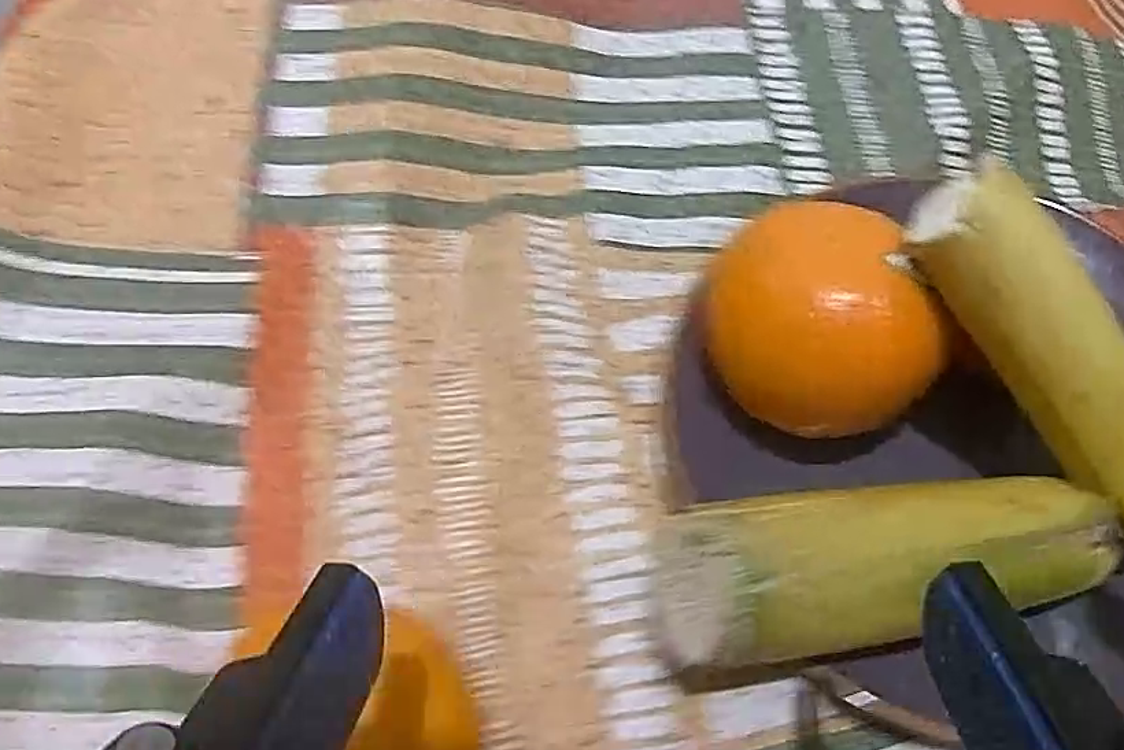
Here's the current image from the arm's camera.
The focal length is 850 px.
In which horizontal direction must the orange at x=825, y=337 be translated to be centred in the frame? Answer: left
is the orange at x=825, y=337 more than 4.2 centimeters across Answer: yep
